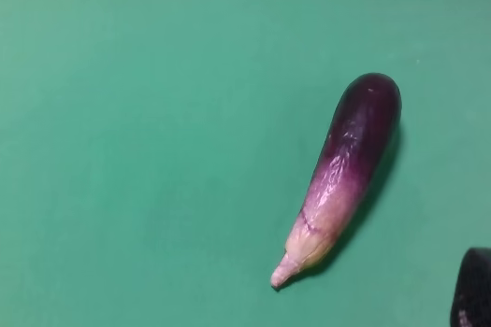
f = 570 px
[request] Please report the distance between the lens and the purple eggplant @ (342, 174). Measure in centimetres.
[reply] Roughly 36 cm
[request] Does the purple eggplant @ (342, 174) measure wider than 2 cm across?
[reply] Yes
